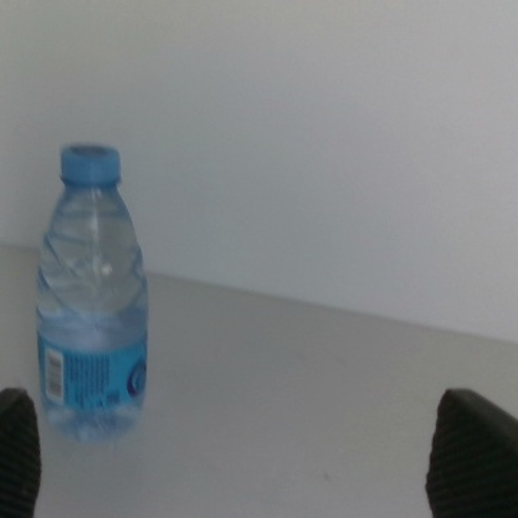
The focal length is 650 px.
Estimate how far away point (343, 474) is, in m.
0.375
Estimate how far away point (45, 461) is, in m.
0.365
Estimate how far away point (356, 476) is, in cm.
37.4
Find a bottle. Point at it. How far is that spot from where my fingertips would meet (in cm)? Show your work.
Where the fingertips would meet: pixel (235, 437), depth ≈ 11.9 cm
Bottle: pixel (91, 311), depth ≈ 35.7 cm
Ahead = object depth - fingertip depth = 35.7 - 11.9 = 23.8 cm
Right of the fingertips ≈ -6.5 cm
Down from the fingertips ≈ -0.5 cm
Total distance = sqrt(ahead^2 + right^2 + down^2) = sqrt(23.8^2 + (-6.5)^2 + (-0.5)^2) = 24.7 cm
